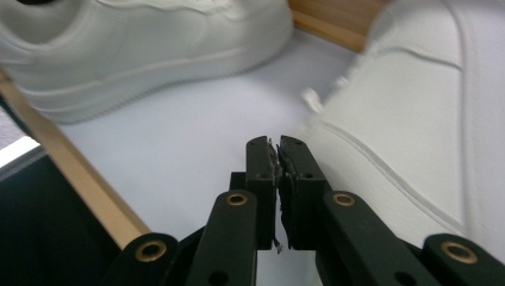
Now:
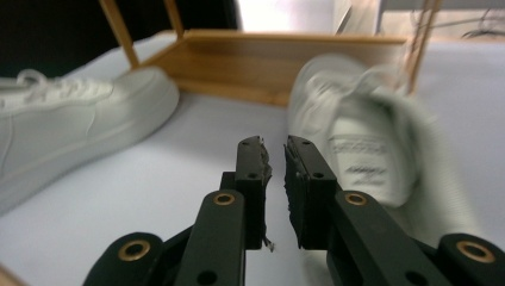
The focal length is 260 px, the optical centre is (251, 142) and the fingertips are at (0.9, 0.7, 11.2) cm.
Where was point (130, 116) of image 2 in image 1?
[241, 41]
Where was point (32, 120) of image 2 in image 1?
[147, 18]
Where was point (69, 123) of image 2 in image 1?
[180, 31]
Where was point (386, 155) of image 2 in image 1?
out of view
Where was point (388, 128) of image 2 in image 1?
out of view
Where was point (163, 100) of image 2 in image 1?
[276, 31]
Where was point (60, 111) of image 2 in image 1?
[175, 14]
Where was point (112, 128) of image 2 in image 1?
[220, 50]
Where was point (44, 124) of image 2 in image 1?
[157, 26]
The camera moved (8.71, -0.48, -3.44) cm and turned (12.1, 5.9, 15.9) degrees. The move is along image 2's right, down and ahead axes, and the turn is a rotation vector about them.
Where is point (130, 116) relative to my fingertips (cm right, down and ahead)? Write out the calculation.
In image 1: (241, 41)
Lens distortion: small
Without the rotation = (241, 41) rotated by (-12.1, -5.9, -15.9) degrees = (197, 108)
Shift in x = 197 - 130 = 67 px
Pixels from centre = 197 - 251 = -54 px
Depth = (focal length * move right - pixels from centre * move ahead) / shift = (260 * 8.71 - (-54) * (-3.44)) / 67 = (2264.6 - 185.76) / 67 = 2078.84 / 67 = 31.0 cm
Right of the camera: about -14.5 cm
Down from the camera: about -3.2 cm
Offset = (right, down, depth) - fingertips = (-14.5, -3.2, 31.0) - (0.9, 0.7, 11.2) = (-15.4, -3.9, 19.8) cm
Between the fingers? no
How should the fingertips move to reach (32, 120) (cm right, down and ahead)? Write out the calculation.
In image 1: (147, 18)
Lens distortion: small
Without the rotation = (147, 18) rotated by (-12.1, -5.9, -15.9) degrees = (100, 110)
Shift in x = 100 - 32 = 68 px
Pixels from centre = 100 - 251 = -151 px
Depth = (focal length * move right - pixels from centre * move ahead) / shift = (260 * 8.71 - (-151) * (-3.44)) / 68 = (2264.6 - 519.44) / 68 = 1745.16 / 68 = 25.7 cm
Right of the camera: about -21.9 cm
Down from the camera: about -2.2 cm
Offset = (right, down, depth) - fingertips = (-21.9, -2.2, 25.7) - (0.9, 0.7, 11.2) = (-22.8, -2.9, 14.5) cm
Between the fingers? no
